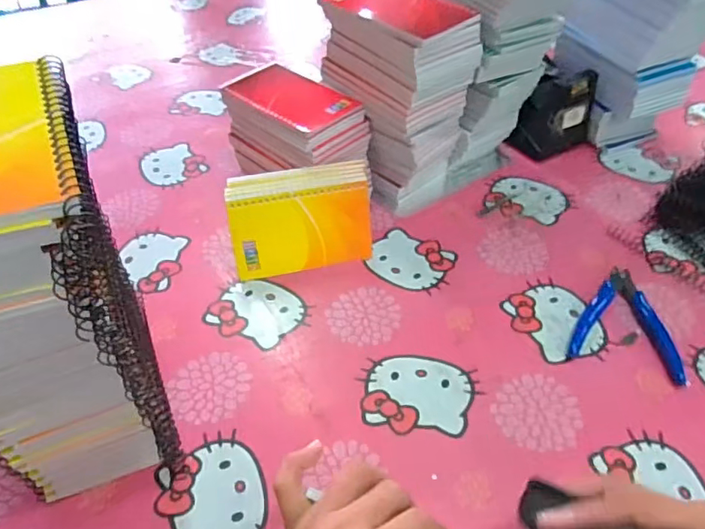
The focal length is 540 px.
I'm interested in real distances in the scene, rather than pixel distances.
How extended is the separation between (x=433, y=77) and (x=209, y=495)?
1.280 feet

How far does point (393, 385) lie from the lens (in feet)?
1.44

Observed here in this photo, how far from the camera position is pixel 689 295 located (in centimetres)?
50.7

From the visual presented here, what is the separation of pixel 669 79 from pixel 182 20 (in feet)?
2.46

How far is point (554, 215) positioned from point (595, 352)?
0.560ft

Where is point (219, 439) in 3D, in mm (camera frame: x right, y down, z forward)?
(-100, 132, 401)

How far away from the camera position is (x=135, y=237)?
0.55 meters

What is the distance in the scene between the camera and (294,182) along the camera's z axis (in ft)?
1.62

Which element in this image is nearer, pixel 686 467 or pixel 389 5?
pixel 686 467

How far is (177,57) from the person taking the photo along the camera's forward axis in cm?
82.9

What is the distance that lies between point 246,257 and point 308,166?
0.10 metres

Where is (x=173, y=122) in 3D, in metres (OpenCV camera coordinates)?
(-0.236, -0.186, 0.696)

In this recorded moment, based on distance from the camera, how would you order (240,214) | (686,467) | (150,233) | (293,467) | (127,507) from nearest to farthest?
(293,467) → (127,507) → (686,467) → (240,214) → (150,233)

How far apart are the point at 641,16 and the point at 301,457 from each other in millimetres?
541

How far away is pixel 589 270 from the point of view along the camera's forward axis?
0.53m

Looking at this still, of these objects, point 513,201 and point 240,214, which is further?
point 513,201

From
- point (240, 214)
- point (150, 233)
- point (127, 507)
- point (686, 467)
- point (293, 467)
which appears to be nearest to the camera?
point (293, 467)

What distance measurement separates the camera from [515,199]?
1.976 feet

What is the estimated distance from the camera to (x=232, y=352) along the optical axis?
0.46 metres

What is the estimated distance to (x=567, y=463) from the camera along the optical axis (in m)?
0.40

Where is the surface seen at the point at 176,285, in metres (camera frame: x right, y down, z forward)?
(-0.169, 0.020, 0.507)

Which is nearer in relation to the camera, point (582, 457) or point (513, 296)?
point (582, 457)

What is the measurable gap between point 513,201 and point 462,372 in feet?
0.77
